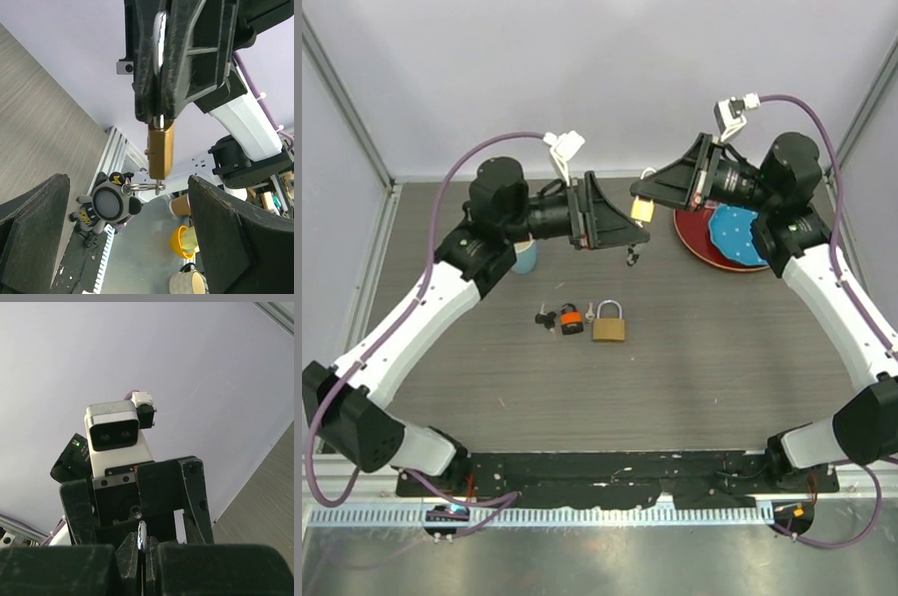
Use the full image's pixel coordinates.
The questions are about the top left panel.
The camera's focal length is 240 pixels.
- Camera-to-tiny brass padlock at (160,153) range?
(A) 6.6 cm (B) 20.3 cm (C) 11.6 cm
- (C) 11.6 cm
- Can you estimate how far point (292,34) is from the tiny brass padlock at (160,153)?
(A) 401.6 cm (B) 119.1 cm (C) 64.8 cm (D) 218.7 cm
- (C) 64.8 cm
- How much distance lies between point (249,21) and point (2,234), point to point?
(A) 27.2 cm (B) 14.0 cm
- (A) 27.2 cm
- Find the distance between point (43,117) and point (80,119).
(A) 22.8 cm (B) 13.5 cm
- (B) 13.5 cm
